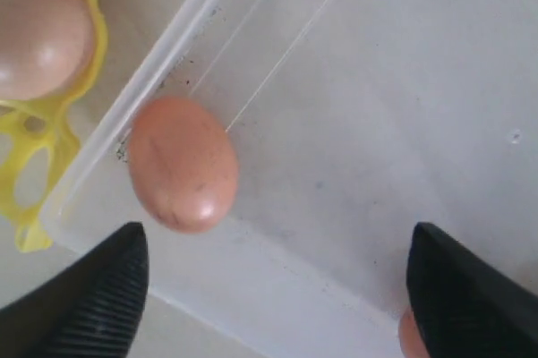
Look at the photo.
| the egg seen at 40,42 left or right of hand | Left |
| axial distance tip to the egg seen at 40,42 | 3.5 cm |
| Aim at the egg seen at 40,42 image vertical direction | Up |
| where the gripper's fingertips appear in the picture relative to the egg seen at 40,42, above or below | Below |
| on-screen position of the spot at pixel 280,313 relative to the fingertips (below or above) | Below |
